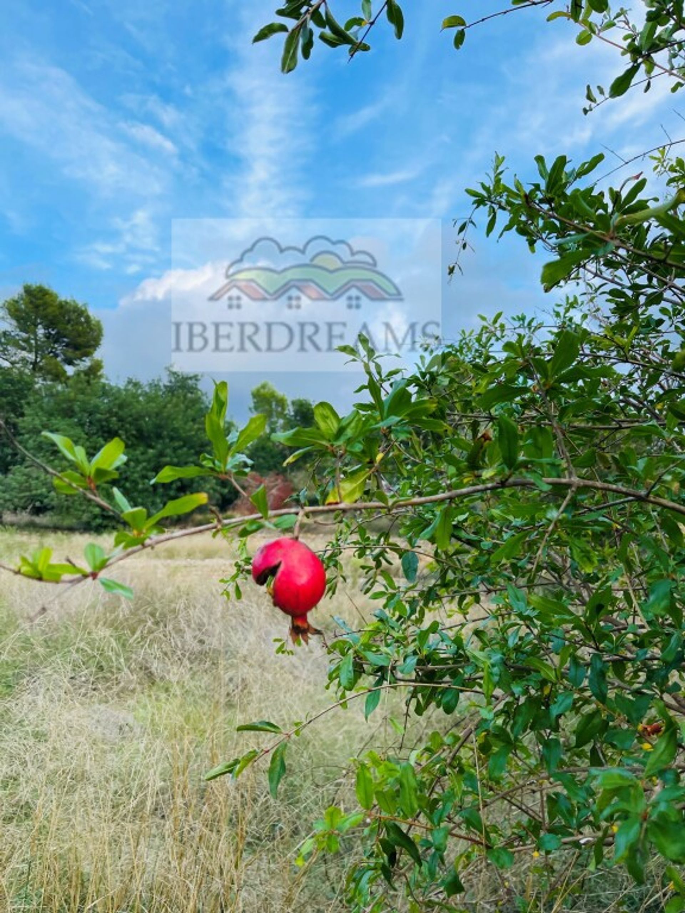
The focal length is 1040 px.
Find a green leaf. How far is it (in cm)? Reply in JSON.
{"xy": [179, 507], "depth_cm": 84.0}
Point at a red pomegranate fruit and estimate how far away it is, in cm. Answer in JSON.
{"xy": [291, 581], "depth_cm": 84.7}
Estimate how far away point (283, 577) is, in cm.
84.8
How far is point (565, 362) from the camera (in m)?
1.152
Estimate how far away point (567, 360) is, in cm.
114.7
